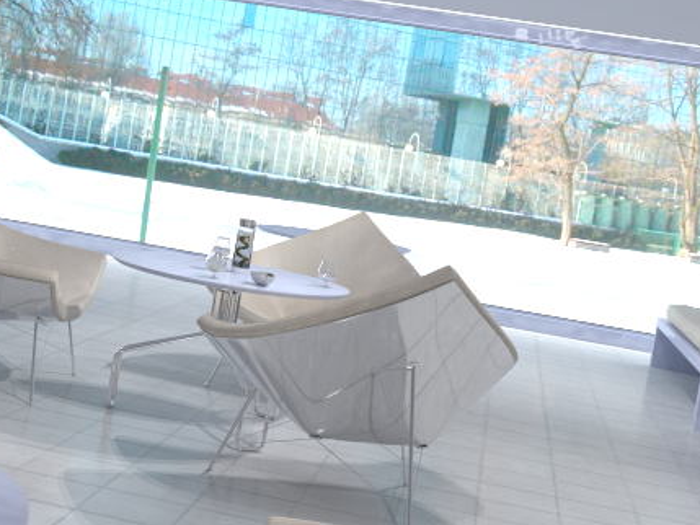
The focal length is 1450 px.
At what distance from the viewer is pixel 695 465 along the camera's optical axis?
5.86 m

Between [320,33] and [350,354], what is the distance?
25.7ft

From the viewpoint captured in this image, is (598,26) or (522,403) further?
(598,26)

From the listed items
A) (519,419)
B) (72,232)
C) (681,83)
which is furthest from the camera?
(681,83)

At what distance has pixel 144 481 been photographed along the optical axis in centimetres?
406

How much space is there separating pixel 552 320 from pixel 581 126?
83.6 inches

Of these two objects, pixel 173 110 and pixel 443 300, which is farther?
pixel 173 110

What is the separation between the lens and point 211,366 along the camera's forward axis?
6.19 metres

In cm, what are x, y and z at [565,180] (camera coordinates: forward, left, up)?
(1130, -164, 64)

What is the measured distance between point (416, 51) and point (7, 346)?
20.4ft

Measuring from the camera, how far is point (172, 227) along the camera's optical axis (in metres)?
11.7

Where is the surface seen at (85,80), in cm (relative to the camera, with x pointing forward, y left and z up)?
(1167, 216, 149)

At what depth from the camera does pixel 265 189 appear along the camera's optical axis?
11559 millimetres

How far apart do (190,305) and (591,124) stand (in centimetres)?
440

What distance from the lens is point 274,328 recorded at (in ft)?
12.7

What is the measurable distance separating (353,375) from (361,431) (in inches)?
8.2

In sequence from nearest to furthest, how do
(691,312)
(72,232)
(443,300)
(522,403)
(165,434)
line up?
(443,300)
(165,434)
(522,403)
(691,312)
(72,232)

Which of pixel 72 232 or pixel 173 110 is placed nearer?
pixel 72 232

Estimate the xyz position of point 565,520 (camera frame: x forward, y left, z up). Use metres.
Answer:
(4.52, -0.65, -0.79)

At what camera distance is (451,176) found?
11392 mm

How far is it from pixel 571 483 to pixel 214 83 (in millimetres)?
7070

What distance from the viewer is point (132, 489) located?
3954 mm

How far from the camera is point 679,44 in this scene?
31.3ft
